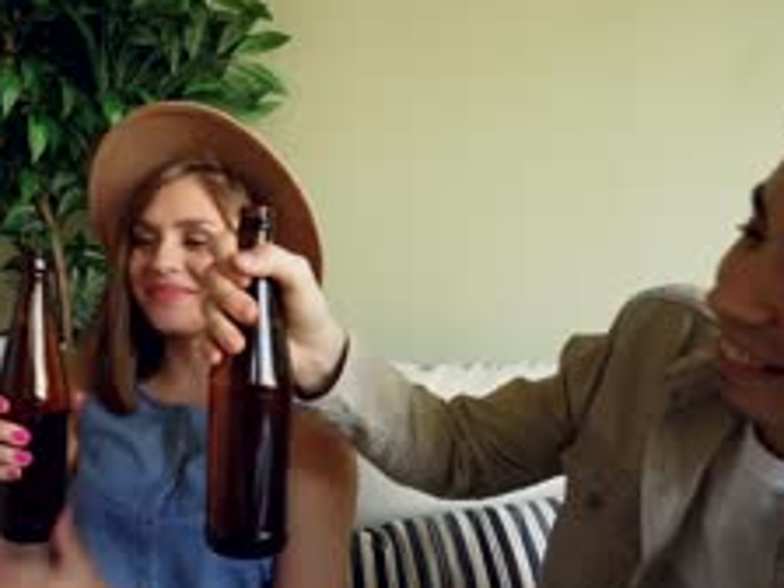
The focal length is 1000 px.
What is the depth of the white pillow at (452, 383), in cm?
139.7
